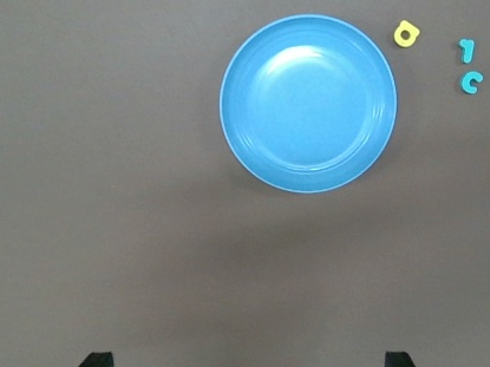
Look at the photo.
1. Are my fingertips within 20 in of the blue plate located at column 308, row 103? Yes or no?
yes
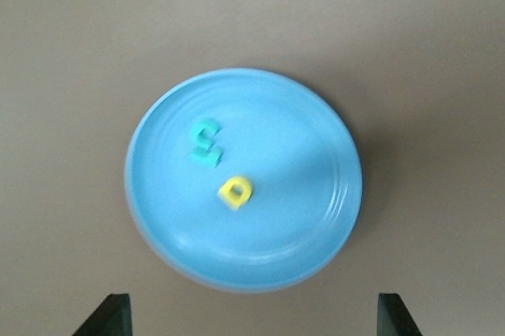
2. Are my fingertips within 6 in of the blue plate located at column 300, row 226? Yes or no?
no
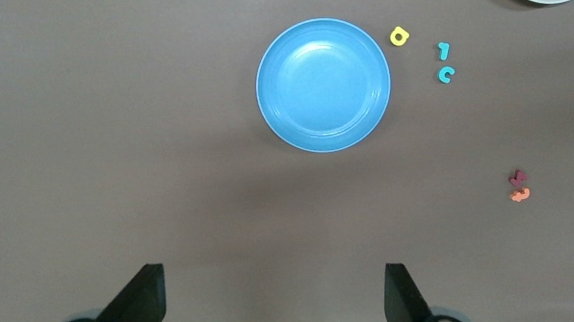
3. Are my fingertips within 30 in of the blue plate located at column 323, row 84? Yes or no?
yes
